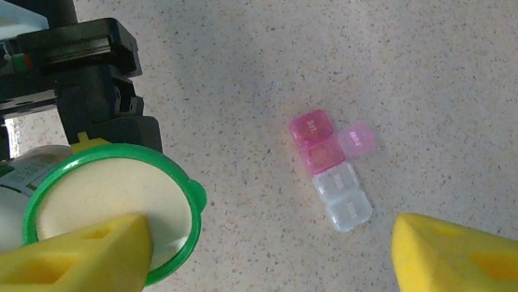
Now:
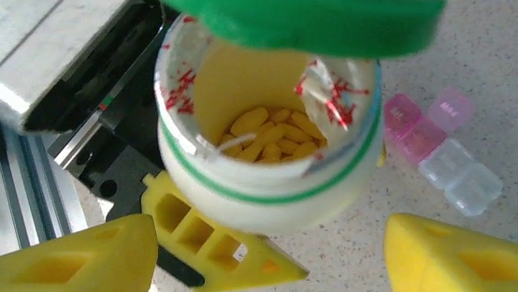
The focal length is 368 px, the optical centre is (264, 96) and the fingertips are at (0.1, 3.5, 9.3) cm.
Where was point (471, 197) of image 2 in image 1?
[344, 216]
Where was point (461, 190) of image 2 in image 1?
[339, 208]
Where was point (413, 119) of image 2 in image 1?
[324, 136]
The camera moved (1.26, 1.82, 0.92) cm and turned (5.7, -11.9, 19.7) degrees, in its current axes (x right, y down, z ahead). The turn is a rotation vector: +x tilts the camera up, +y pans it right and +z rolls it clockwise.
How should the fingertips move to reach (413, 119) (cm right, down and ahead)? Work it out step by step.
Same point in image 1: (324, 136)
Lens distortion: small
Corrected for the turn = (324, 136) rotated by (-5.7, 11.9, -19.7) degrees = (424, 138)
Disparity in y = 138 - 119 = 19 px
Pixels from centre = 138 - 96 = 42 px
Depth = (focal length * move down - pixels from centre * move ahead) / disparity = (368 * 1.82 - 42 * 0.92) / 19 = (669.76 - 38.64) / 19 = 631.12 / 19 = 33.2 cm
Right of the camera: about 13.6 cm
Down from the camera: about 2.1 cm
Offset = (right, down, depth) - fingertips = (13.6, 2.1, 33.2) - (0.1, 3.5, 9.3) = (13.5, -1.4, 23.9) cm
If I closed now, would that point be between the fingertips? no
